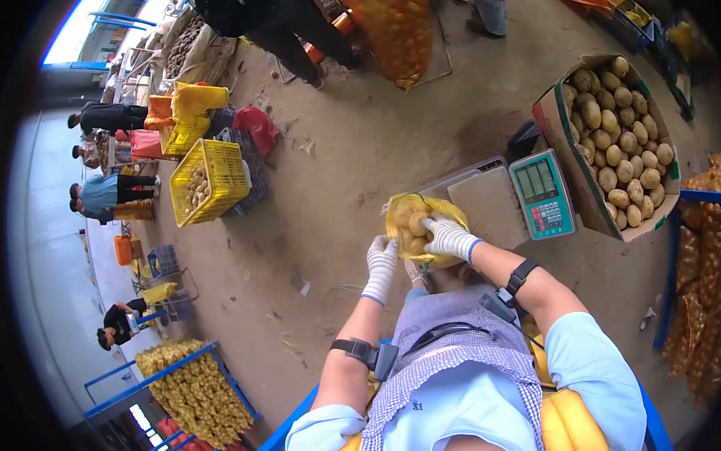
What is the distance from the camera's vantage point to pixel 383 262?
0.491 m

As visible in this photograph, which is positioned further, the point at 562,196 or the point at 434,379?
the point at 562,196

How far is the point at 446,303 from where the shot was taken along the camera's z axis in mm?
632

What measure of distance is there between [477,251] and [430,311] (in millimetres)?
298

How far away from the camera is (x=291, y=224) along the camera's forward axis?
146.4 cm

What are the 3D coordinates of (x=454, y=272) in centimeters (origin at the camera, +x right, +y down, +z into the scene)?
(45.5, 22.8, 111.7)

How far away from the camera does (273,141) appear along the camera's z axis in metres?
1.463

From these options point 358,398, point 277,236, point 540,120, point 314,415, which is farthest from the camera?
point 277,236

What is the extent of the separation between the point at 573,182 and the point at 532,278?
0.383 m

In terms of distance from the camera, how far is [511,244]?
1.954 feet

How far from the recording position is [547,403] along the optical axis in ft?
0.459

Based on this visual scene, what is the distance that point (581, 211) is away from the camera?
0.484m

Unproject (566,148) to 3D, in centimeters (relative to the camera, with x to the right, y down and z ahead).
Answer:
(47.3, -18.2, 39.9)

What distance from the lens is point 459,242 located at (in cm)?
43.2

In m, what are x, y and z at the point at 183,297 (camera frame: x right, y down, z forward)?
(-2.153, 0.845, 2.294)

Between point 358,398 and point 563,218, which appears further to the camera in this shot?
point 563,218

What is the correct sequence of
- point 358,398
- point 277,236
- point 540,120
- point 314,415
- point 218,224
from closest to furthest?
point 314,415
point 358,398
point 540,120
point 277,236
point 218,224

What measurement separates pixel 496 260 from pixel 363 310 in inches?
9.85

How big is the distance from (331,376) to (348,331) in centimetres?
9.5

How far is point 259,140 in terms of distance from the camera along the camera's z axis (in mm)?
1491

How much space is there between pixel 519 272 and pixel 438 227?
0.666ft

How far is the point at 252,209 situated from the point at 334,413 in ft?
5.032
